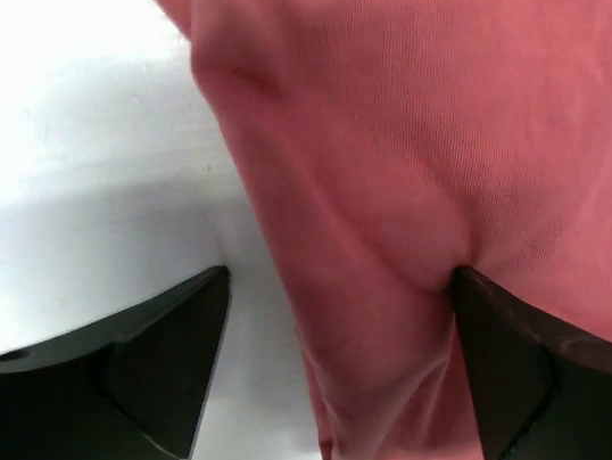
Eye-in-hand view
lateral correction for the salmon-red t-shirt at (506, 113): right
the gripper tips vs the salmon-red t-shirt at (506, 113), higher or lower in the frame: lower
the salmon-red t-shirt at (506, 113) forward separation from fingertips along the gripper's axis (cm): 2.4
